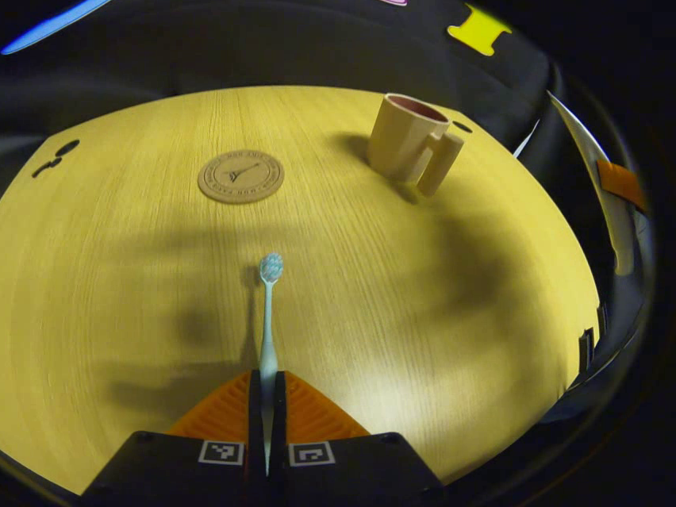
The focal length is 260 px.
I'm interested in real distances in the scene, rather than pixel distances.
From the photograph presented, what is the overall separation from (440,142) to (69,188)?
0.43 m

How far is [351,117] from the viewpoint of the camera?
382 millimetres

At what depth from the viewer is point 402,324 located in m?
0.18

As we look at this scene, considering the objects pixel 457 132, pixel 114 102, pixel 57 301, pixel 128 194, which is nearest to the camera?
pixel 57 301

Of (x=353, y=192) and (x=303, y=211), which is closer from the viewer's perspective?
(x=303, y=211)

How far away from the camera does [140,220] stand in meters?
0.18

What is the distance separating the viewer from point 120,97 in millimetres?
256

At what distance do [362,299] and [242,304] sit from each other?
8.8 centimetres

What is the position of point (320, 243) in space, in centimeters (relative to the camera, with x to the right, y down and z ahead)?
(-1.4, -0.9, 20.8)

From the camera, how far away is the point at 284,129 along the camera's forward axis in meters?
0.31

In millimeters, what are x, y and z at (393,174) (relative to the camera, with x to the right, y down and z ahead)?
(68, -101, 275)

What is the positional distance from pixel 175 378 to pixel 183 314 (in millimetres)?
53

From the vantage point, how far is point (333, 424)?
0.08 meters

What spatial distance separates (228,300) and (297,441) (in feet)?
0.40

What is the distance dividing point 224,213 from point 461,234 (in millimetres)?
243

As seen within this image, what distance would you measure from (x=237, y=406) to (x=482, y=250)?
0.914 feet

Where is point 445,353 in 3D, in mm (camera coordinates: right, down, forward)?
(93, 88, 180)

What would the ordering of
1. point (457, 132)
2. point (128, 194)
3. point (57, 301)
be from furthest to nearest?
point (457, 132), point (128, 194), point (57, 301)

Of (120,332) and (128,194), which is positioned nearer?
(120,332)

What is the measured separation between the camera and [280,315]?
16.6 cm

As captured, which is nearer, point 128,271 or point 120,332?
point 120,332

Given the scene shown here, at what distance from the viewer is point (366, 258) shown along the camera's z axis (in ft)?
0.69

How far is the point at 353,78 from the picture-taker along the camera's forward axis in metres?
0.46
